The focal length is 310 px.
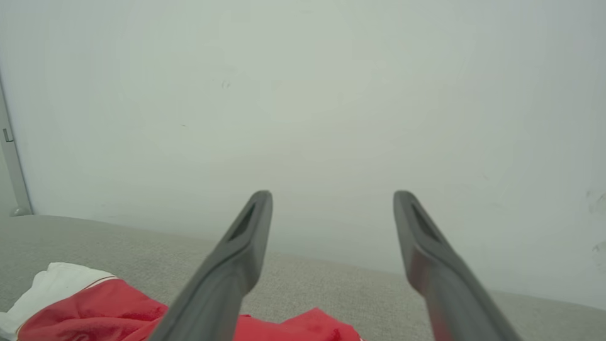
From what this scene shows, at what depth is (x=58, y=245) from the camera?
48.5 centimetres

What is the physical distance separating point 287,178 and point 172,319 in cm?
58.4

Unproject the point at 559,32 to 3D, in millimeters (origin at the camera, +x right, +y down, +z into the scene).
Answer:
(407, -222, 453)

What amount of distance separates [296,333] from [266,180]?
0.457 m

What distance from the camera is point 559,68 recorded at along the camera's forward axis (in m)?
0.462

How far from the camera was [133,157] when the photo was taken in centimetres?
75.9

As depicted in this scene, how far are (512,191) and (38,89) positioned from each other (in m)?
1.099

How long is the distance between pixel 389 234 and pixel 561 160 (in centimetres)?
33.0

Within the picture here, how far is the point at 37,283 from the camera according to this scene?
371 mm

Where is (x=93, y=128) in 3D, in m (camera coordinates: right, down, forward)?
(-0.504, -0.101, 0.774)

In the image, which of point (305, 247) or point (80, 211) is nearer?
point (305, 247)

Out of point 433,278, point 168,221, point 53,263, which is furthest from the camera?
point 168,221

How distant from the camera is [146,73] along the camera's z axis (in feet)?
2.273

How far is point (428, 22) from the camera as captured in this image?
50.9 cm

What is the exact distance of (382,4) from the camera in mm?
524

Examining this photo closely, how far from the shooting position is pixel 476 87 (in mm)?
506

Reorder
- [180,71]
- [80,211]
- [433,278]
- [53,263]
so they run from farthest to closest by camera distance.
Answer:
[80,211], [180,71], [53,263], [433,278]

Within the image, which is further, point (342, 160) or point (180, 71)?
point (180, 71)

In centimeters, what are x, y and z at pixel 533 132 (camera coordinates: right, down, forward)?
(39.5, -6.6, 49.3)

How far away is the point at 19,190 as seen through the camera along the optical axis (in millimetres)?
892

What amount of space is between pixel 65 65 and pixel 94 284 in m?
0.657

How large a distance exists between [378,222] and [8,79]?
3.255 feet
